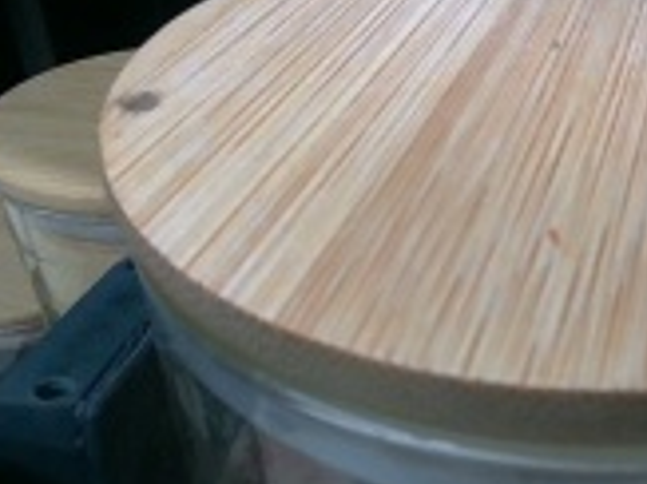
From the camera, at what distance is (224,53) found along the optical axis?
0.248ft

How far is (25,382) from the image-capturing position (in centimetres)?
7.3

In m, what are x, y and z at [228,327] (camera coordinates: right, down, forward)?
(-0.005, 0.005, 0.053)

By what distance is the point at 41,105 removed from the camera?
0.192 metres

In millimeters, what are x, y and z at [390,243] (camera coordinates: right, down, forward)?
(4, 0, 54)

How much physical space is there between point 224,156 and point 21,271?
218 millimetres

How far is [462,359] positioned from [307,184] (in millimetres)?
19

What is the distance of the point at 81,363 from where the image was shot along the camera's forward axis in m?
0.076

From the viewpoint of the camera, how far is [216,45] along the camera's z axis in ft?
0.253

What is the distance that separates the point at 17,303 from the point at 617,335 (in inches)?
9.11

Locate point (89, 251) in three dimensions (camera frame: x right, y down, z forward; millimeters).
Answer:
(-45, 2, 173)

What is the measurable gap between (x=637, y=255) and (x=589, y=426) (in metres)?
0.012

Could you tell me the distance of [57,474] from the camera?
72 mm

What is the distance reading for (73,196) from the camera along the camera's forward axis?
16.5cm

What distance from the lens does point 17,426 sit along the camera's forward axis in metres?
0.071

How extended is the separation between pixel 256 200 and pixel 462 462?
22mm

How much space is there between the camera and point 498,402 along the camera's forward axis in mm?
45
